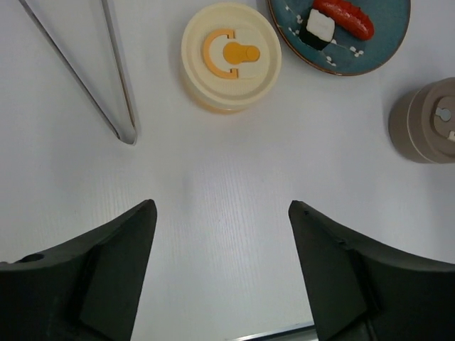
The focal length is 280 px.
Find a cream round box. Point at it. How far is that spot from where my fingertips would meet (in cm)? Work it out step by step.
Where the fingertips would meet: at (225, 209), depth ~ 14.9 cm
Cream round box: at (231, 50), depth ~ 30.6 cm
Forward = object depth - fingertip depth = 30.6 - 14.9 = 15.7 cm
Right of the fingertips ~ 0.5 cm
Down from the fingertips ~ -15.6 cm
Total distance = sqrt(forward**2 + right**2 + down**2) = sqrt(15.7**2 + 0.5**2 + (-15.6)**2) = 22.1 cm
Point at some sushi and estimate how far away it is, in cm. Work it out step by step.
Pixel: (316, 33)
Edges: (309, 45), (326, 16)
Apparent size = sqrt((326 - 309)**2 + (45 - 16)**2) = 34 px
True size ~ 4.3 cm
Depth = focal length * true size / apparent size = 280 * 4.3 / 34 = 35.4 cm
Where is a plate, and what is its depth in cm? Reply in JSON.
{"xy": [350, 56], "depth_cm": 38.8}
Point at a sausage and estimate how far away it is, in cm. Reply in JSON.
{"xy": [348, 15], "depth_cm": 36.9}
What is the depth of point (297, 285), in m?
0.39
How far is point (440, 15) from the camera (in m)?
0.44
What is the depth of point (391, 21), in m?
0.40
